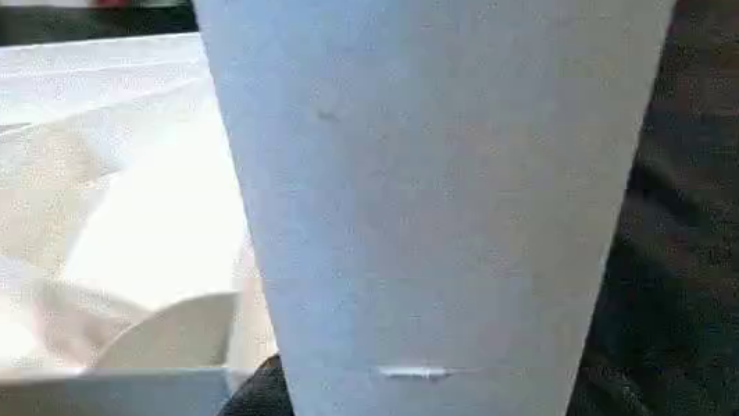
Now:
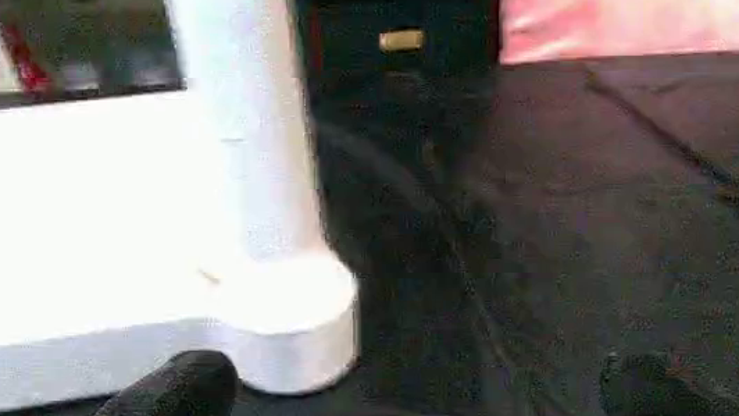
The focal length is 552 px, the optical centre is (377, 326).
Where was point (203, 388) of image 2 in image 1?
on the gripper
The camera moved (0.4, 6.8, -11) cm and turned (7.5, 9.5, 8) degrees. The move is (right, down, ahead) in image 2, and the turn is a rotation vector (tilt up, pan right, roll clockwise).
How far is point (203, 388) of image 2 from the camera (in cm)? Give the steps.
Same point in image 1: it moves with the camera, so can't triangulate
Depth ≈ 9.0 cm
